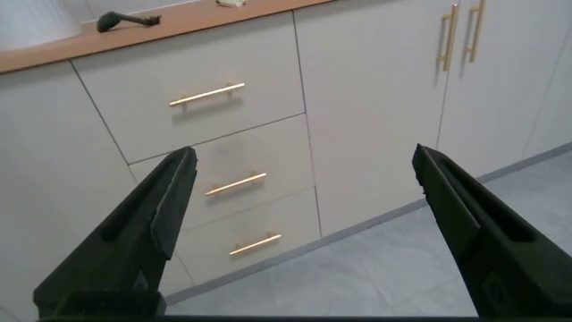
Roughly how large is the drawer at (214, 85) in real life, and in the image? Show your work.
Actual span ≈ 41.4 cm
Edge pixels: (100, 111), (298, 67)
Apparent span = √((298 - 100)² + (111 - 67)²) = 203 px
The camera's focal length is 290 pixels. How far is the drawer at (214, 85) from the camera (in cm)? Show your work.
Distance from the camera = focal length × actual span / apparent span = 290 × 41.4 / 203 = 59.1 cm
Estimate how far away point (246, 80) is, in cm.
62.6
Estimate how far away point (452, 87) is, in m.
0.84
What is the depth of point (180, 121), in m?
0.62
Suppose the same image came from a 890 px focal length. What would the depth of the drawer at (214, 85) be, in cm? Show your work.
Distance from the camera = focal length × actual span / apparent span = 890 × 41.4 / 203 = 181.5 cm
